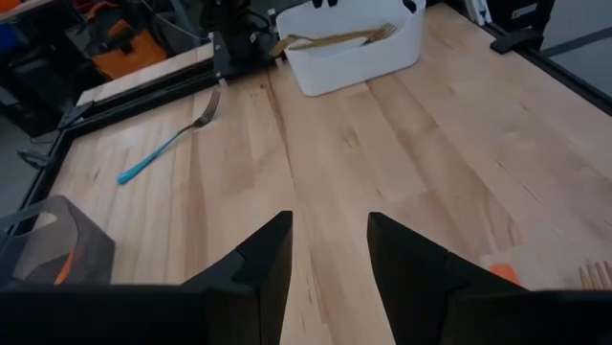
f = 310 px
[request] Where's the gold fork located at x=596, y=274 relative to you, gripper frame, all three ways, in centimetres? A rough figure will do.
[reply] right 21; down 10; forward 10
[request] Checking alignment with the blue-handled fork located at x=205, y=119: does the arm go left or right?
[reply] left
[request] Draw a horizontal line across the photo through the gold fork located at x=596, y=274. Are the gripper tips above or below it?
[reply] above
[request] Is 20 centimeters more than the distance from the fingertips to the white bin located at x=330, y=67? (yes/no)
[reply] no
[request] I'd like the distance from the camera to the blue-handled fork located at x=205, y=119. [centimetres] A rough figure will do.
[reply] 50
